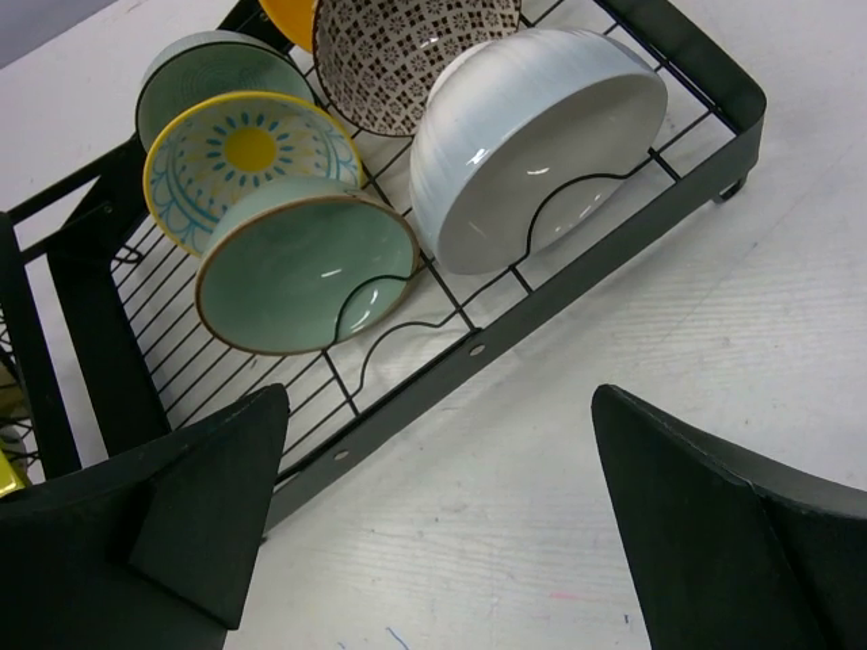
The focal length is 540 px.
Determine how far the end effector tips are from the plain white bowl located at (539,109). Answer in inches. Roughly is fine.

Roughly 4 in.

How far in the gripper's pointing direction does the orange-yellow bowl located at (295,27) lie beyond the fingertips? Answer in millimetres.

Roughly 244 mm.

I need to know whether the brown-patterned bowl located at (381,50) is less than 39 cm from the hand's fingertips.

Yes.

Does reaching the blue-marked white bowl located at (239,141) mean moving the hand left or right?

Left.

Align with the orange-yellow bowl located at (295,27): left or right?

Left.

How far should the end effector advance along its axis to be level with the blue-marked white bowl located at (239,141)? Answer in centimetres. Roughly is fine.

Roughly 21 cm.

